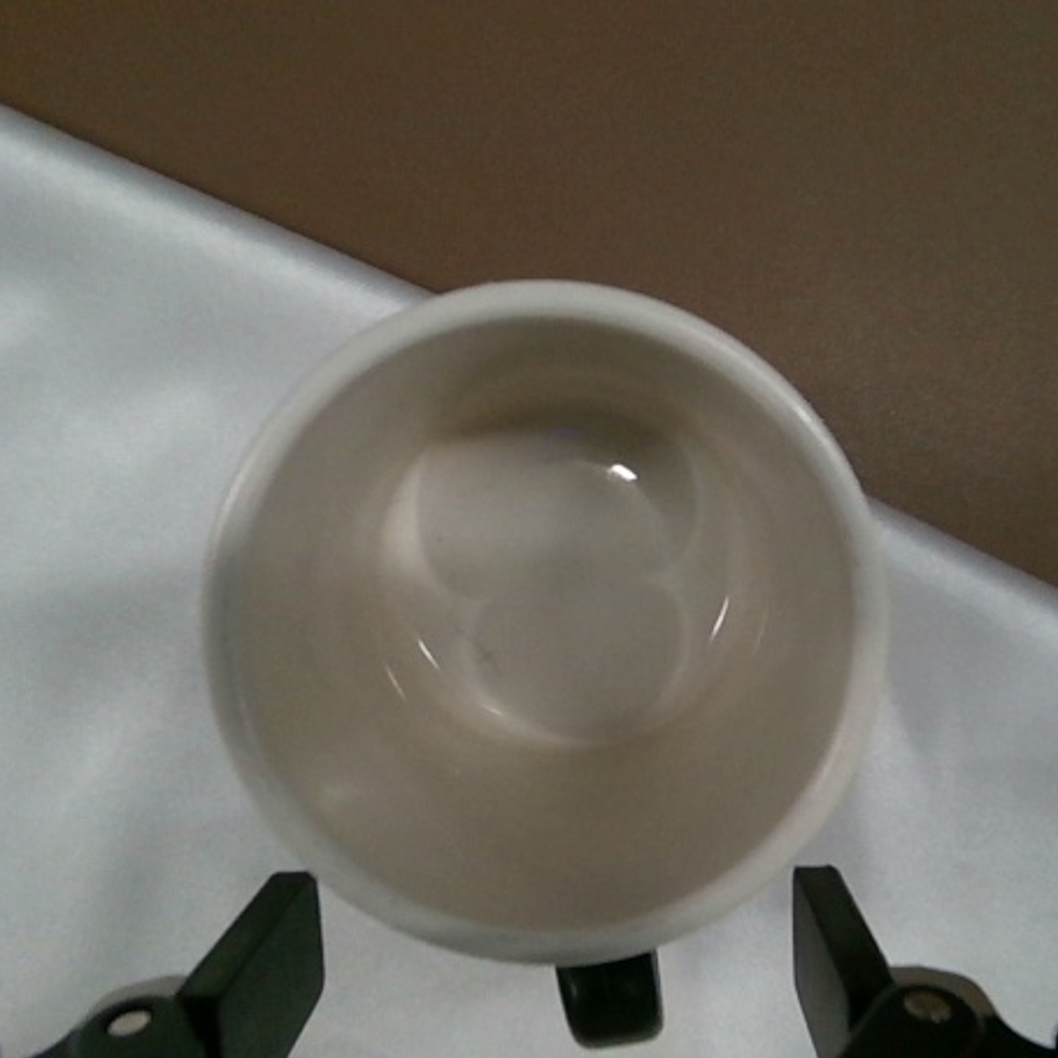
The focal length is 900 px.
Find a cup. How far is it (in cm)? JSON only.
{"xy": [547, 603], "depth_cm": 20.6}
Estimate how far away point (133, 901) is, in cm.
20.6
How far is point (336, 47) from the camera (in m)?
0.201
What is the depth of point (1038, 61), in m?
0.209
